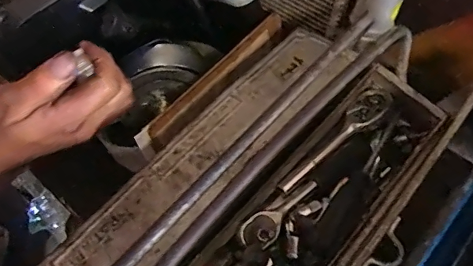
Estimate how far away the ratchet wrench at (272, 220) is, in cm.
38.1
